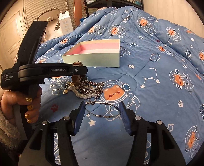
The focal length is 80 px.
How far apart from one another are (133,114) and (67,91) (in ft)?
0.532

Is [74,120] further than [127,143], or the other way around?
[127,143]

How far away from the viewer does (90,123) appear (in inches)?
5.00

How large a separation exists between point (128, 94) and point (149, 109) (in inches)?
2.27

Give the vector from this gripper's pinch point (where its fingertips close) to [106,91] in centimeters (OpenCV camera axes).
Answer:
(1.0, -1.5, 5.0)

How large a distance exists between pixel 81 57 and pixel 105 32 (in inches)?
11.72

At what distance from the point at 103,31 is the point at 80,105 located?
455 mm

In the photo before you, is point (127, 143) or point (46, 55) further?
point (46, 55)

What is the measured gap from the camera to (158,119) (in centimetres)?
11.0

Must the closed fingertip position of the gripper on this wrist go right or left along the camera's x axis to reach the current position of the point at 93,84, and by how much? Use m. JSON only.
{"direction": "left", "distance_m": 0.021}

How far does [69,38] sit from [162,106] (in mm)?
570

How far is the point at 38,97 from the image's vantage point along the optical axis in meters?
0.101

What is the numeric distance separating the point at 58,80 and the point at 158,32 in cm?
54.4

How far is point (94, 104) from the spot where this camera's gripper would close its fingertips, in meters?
0.035

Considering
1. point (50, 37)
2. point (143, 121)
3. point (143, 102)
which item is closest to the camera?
point (143, 121)

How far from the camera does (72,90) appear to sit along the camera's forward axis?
0.609ft

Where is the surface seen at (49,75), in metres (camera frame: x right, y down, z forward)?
(-0.063, -0.009, 0.080)

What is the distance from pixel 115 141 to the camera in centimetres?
9.9

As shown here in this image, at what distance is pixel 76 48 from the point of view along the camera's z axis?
327 mm

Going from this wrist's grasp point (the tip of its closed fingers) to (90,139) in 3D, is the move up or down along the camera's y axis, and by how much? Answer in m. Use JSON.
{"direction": "down", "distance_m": 0.060}

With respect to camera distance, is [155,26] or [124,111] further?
[155,26]

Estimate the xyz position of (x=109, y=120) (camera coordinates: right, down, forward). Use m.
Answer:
(0.013, 0.069, 0.128)

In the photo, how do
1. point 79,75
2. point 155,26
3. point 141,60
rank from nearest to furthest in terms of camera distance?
point 79,75 < point 141,60 < point 155,26

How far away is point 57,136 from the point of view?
104 millimetres

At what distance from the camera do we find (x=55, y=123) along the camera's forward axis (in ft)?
0.218

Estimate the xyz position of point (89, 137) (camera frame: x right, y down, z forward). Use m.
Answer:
(-0.021, 0.093, 0.108)

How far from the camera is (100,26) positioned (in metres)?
0.382
